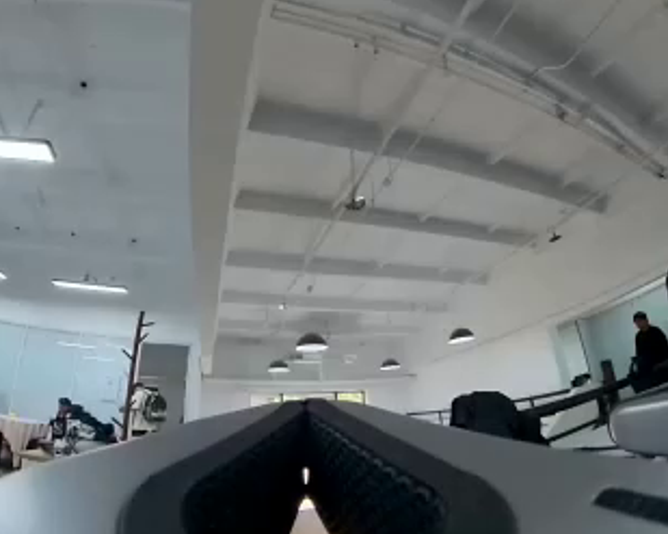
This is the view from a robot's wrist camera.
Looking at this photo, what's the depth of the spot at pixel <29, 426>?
around 3.522 meters
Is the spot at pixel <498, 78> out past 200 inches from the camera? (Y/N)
N
